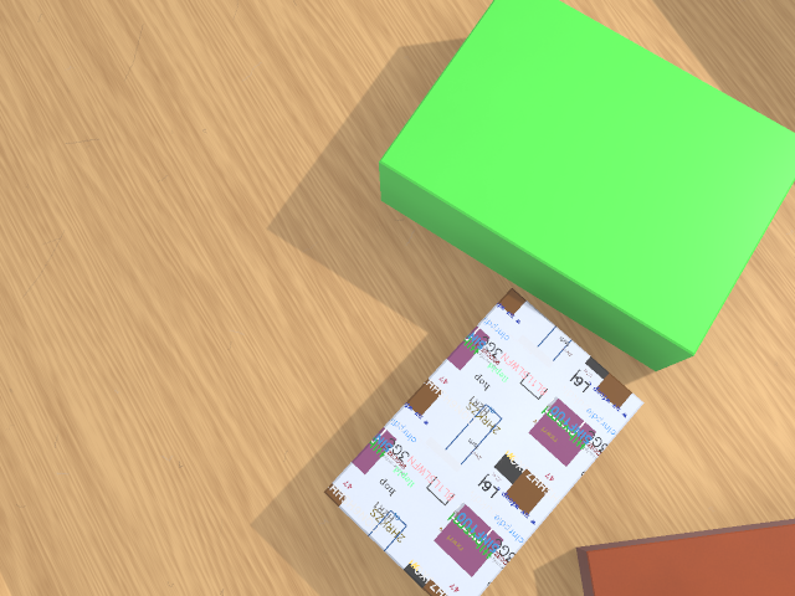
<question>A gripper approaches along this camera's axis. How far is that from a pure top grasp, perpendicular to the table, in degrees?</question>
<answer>13</answer>
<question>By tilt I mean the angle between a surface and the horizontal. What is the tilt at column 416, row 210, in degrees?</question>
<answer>90</answer>
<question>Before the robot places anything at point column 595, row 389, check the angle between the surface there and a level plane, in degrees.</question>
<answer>0</answer>
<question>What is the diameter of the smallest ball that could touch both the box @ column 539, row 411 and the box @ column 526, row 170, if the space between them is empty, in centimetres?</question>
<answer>1.0</answer>
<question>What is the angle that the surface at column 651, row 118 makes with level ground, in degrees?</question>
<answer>0</answer>
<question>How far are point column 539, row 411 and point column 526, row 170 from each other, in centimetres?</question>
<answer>9.8</answer>
